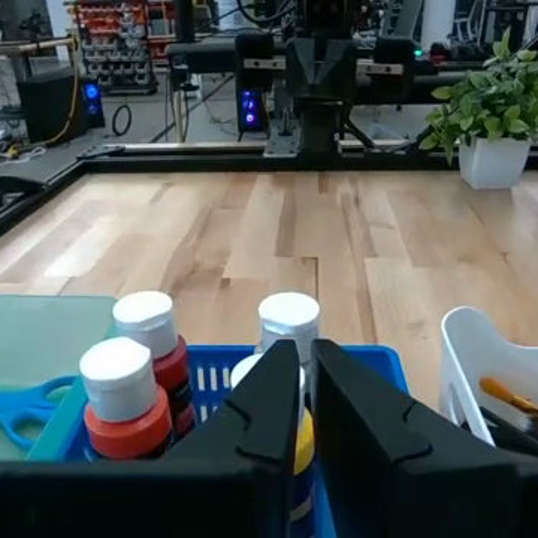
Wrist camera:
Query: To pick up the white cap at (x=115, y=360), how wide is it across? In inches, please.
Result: 0.9
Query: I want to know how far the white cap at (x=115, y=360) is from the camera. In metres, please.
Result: 0.184
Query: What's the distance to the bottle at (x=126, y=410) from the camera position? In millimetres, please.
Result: 181
